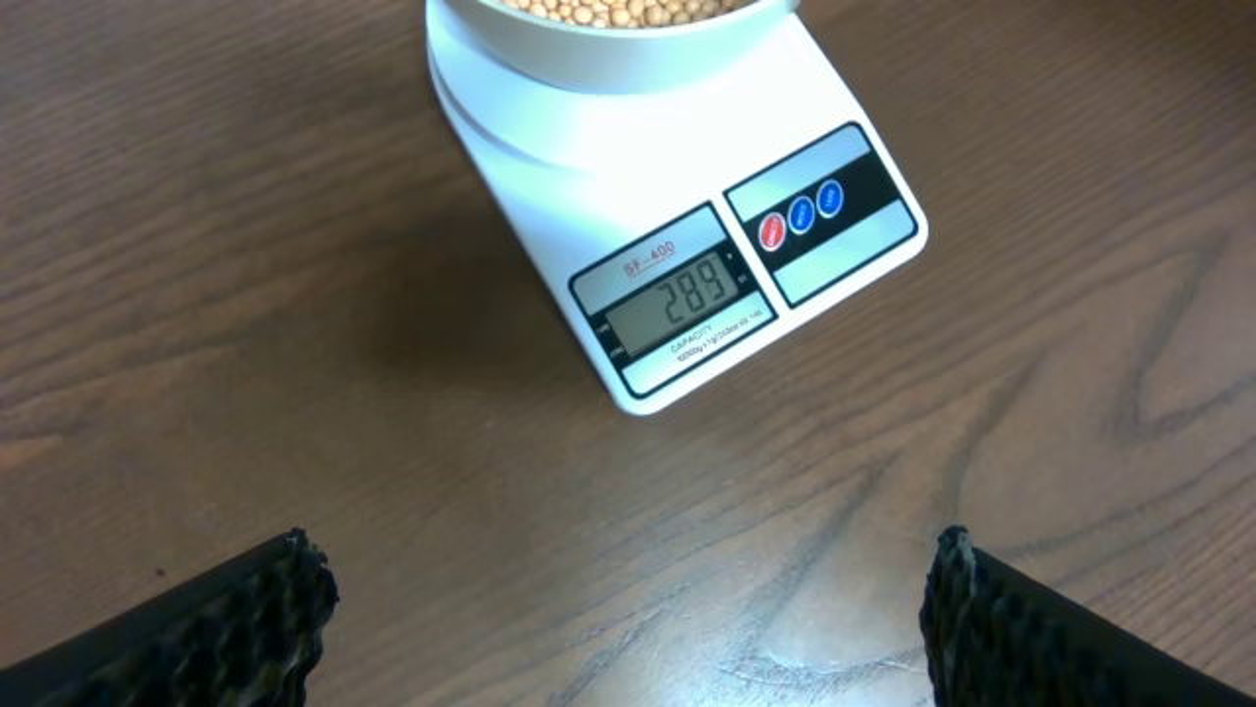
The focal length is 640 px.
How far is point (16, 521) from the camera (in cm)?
24.3
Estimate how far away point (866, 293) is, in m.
0.276
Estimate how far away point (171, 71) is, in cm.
27.9
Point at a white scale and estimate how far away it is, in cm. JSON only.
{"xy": [709, 203], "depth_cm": 25.7}
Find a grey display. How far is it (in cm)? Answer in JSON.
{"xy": [695, 291], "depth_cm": 25.4}
